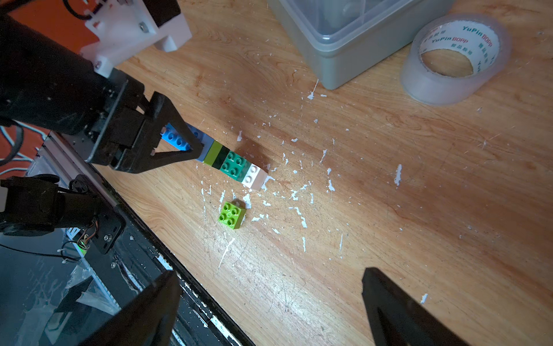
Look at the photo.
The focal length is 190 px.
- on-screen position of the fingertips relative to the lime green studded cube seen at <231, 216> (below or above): Below
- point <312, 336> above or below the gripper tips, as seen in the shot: Below
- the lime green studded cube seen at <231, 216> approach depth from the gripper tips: 0.179 metres
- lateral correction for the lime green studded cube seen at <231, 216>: Left
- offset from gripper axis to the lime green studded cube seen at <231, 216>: Left by 0.064 metres and down by 0.112 metres
